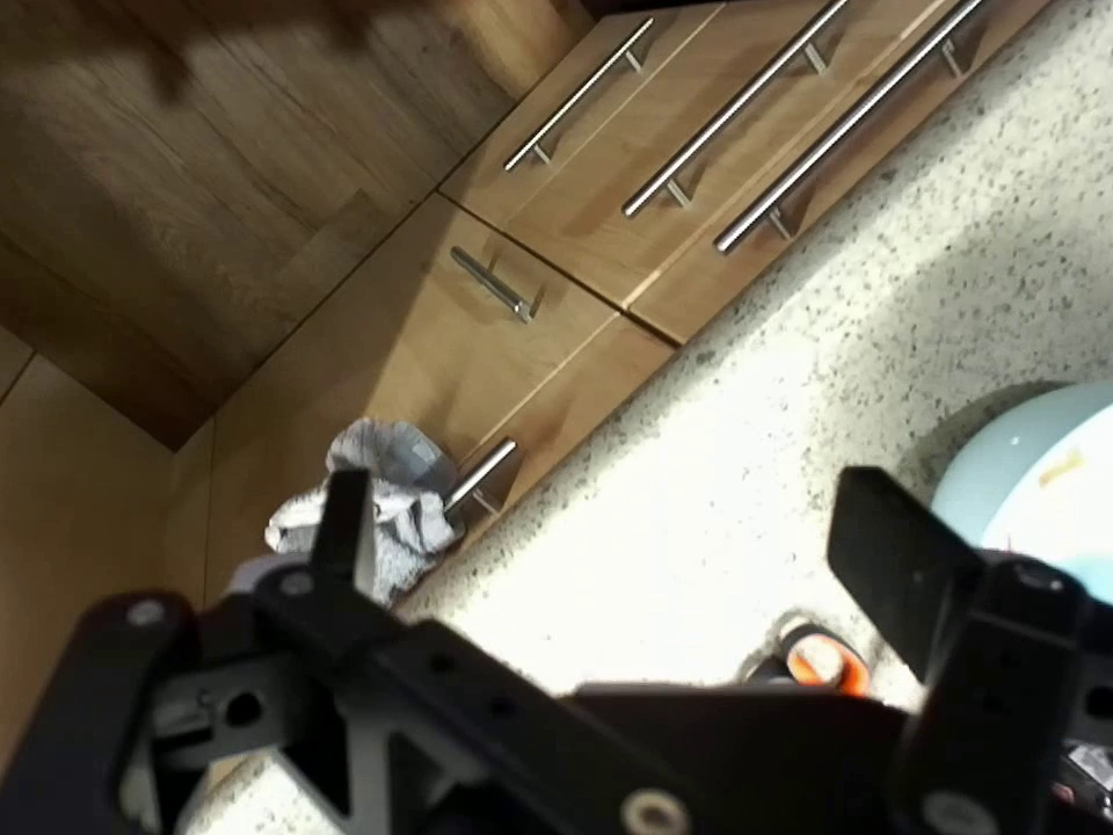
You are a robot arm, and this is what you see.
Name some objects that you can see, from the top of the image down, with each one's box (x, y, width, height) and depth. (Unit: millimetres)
1. wooden cabinet: [631, 0, 417, 342]; 534 mm
2. wooden cabinet: [497, 0, 446, 305]; 633 mm
3. wooden cabinet: [441, 3, 278, 225]; 977 mm
4. wooden cabinet: [206, 197, 411, 403]; 862 mm
5. wooden cabinet: [497, 317, 177, 191]; 545 mm
6. gray cloth towel: [264, 419, 197, 184]; 583 mm
7. wooden cabinet: [161, 421, 52, 183]; 922 mm
8. orange and black object: [745, 623, 127, 74]; 498 mm

